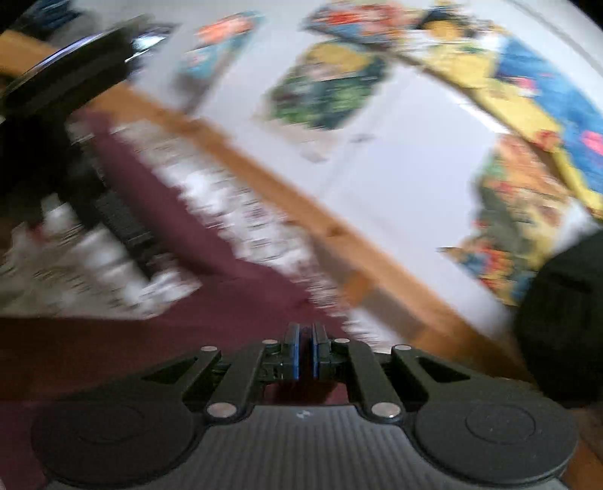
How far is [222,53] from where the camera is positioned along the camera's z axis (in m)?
0.675

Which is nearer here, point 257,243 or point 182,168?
point 182,168

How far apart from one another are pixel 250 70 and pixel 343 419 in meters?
0.853

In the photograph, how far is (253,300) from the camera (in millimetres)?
418

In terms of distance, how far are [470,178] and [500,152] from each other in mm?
114

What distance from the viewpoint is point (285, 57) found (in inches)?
24.66

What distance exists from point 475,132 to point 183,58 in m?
0.944

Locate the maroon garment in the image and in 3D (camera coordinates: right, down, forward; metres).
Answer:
[211, 339], at (-0.112, 0.092, 0.315)

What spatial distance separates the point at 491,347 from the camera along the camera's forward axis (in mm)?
483

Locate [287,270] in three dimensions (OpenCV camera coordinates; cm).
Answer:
(-3.4, 1.5, 54.1)

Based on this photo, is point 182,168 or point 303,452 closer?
point 303,452

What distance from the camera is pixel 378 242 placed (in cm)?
60.2

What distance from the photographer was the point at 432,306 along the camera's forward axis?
514mm

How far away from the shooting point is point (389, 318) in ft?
1.809

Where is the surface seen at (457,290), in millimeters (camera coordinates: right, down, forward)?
(340, 61, 559)

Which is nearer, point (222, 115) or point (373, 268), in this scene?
point (373, 268)

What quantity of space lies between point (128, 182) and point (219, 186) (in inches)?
7.41

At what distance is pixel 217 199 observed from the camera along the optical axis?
1.619ft
